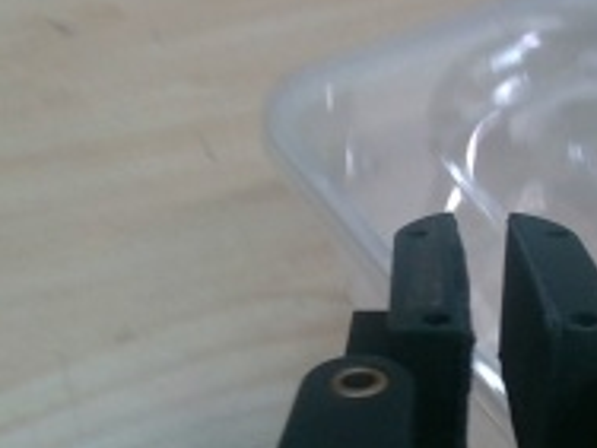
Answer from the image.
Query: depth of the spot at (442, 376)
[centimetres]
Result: ~7.7 cm
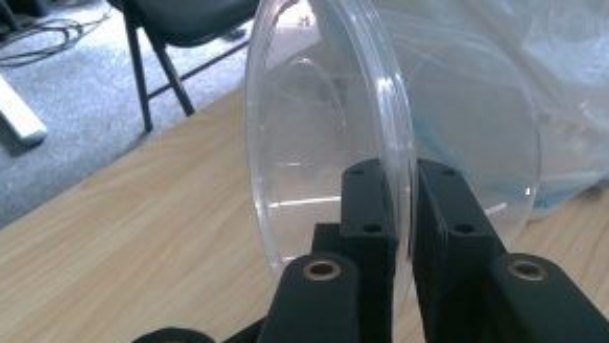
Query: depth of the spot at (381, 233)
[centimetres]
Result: ~7.9 cm
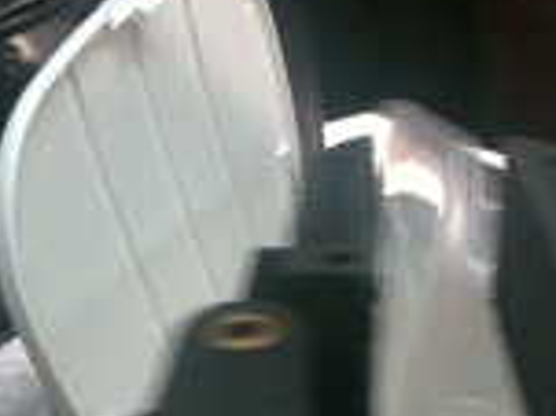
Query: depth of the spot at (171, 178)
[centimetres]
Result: ~25.8 cm
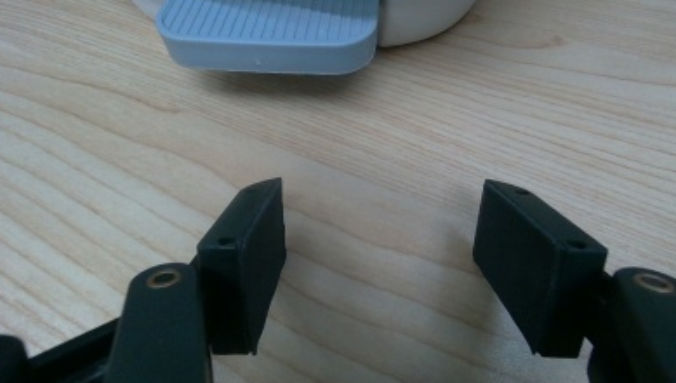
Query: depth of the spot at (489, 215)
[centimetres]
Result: ~8.6 cm
